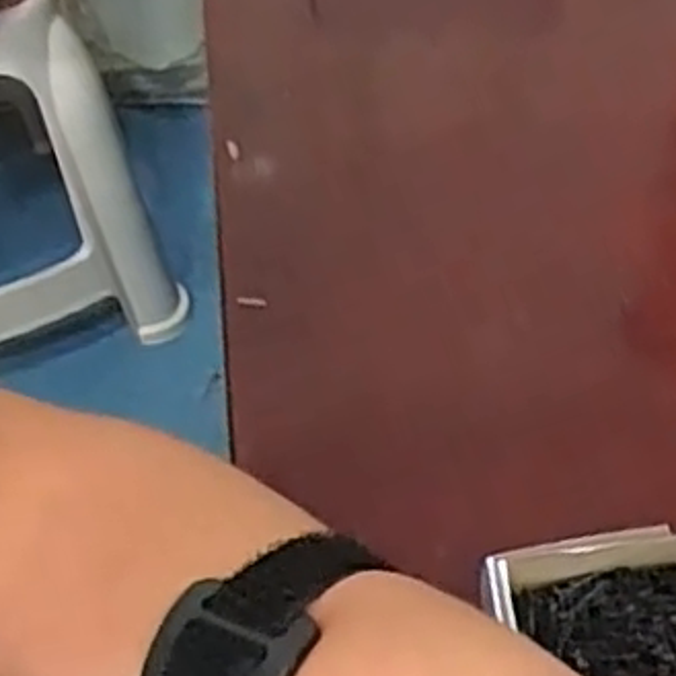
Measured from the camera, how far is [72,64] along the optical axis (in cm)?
109.7

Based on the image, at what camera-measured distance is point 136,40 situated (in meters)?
1.38

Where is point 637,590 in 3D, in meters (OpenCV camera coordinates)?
(0.077, 0.065, 0.299)

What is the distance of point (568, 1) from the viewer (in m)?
0.64

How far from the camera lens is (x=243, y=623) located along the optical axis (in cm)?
23.8

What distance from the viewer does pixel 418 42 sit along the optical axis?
2.192 feet

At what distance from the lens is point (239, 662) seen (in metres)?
0.23

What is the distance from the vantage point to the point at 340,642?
0.753 ft

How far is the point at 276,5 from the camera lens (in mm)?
649

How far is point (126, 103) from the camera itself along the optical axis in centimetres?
155.7
